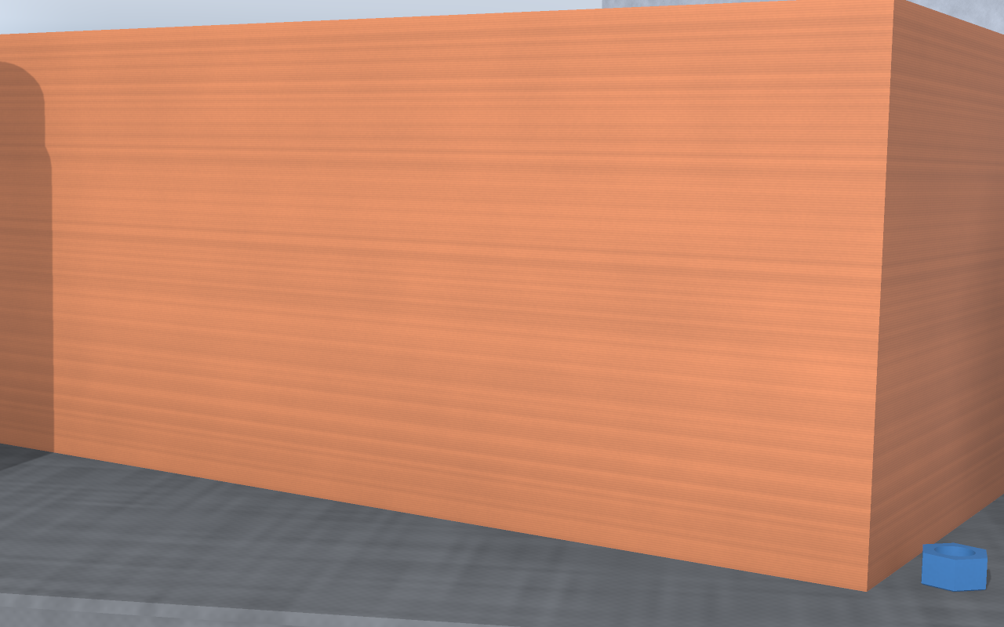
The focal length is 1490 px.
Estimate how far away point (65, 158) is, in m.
0.42
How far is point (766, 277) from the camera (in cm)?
31.1
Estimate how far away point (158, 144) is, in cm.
40.0
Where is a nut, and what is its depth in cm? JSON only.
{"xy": [954, 567], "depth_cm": 30.5}
